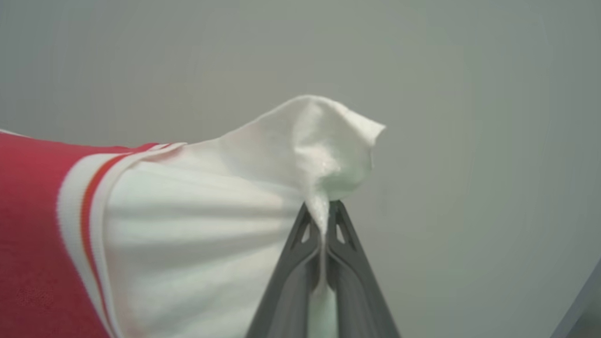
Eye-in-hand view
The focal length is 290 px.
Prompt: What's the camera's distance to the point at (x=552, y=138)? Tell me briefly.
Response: 30.6 cm, roughly.

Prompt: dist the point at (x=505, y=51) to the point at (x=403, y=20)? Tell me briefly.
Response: I'd say 11.3 cm.

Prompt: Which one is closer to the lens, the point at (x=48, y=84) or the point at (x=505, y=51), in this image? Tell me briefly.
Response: The point at (x=505, y=51) is nearer the lens.

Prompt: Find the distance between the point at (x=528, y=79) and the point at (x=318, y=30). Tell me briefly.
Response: About 23.3 cm, straight-line.

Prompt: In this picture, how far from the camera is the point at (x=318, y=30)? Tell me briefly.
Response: Somewhere near 30.9 cm.

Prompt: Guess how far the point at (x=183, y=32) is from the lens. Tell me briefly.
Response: Around 32.7 cm.

